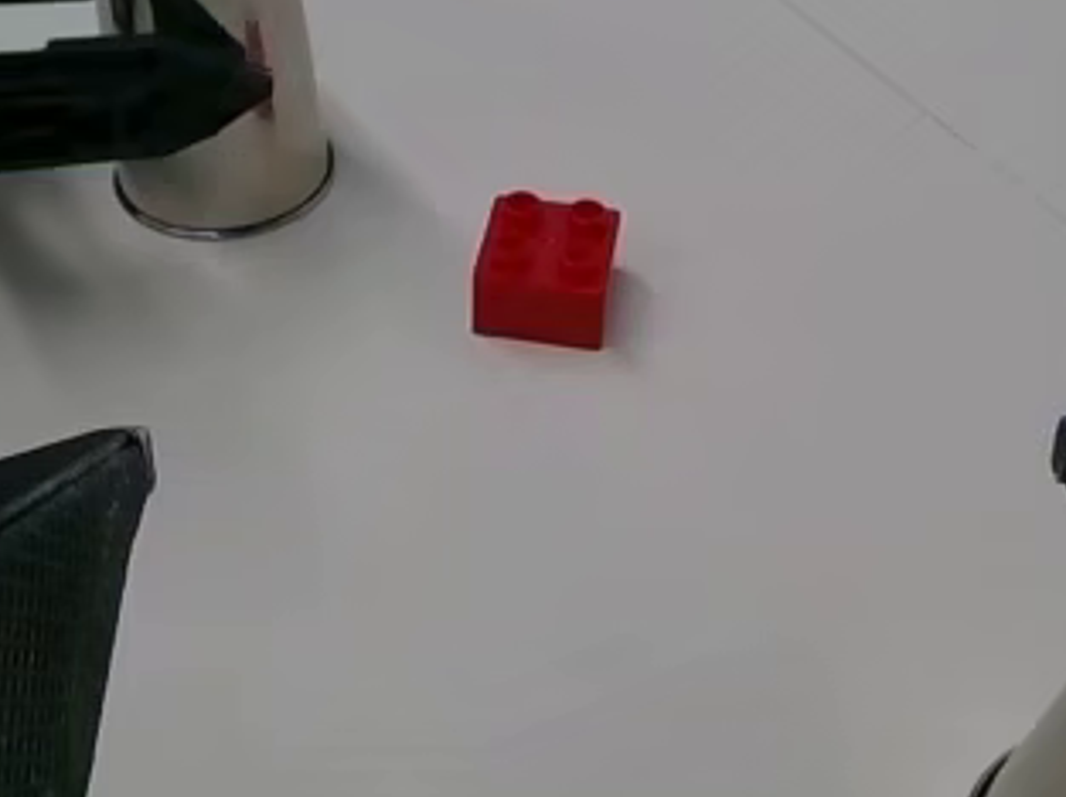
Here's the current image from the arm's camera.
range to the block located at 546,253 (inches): 13
